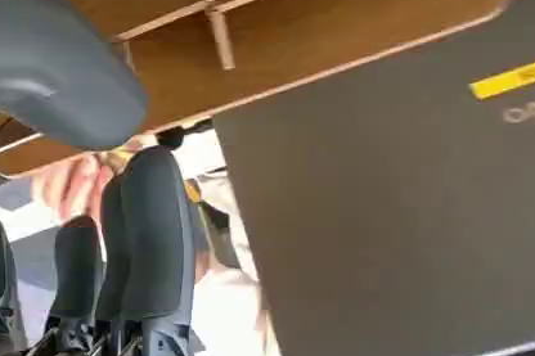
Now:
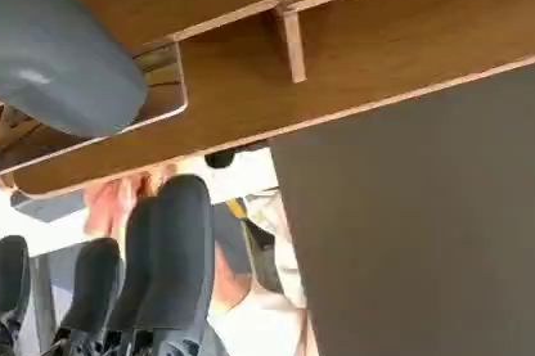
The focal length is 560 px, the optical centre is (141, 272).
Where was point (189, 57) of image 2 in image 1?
[137, 52]
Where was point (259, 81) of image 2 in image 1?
[196, 70]
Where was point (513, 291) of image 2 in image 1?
[423, 239]
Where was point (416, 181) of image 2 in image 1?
[341, 151]
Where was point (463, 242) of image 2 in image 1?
[382, 201]
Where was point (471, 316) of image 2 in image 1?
[390, 263]
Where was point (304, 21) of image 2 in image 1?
[228, 19]
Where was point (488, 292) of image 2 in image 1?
[403, 242]
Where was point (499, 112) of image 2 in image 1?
[409, 87]
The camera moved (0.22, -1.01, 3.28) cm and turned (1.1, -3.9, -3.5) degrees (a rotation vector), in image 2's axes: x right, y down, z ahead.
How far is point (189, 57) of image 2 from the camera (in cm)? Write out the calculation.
Match in image 1: (137, 52)
Lens distortion: small
Without the rotation = (137, 52) rotated by (-1.1, 3.9, 3.5) degrees = (188, 65)
Parallax in y = 65 - 57 = 8 px, too small to triangulate
Depth by eye ~ 17.6 cm
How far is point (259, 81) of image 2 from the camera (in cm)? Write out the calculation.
Match in image 1: (196, 70)
Lens distortion: small
Without the rotation = (196, 70) rotated by (-1.1, 3.9, 3.5) degrees = (246, 85)
Parallax in x = 246 - 259 = -13 px
Pixels from centre = 246 - 141 = 105 px
Depth = (focal length * move right - pixels from centre * move ahead) / parallax = (560 * 0.22 - 105 * 3.28) / (-13) = (123.2 - 344.4) / (-13) = -221.2 / (-13) = 17.0 cm
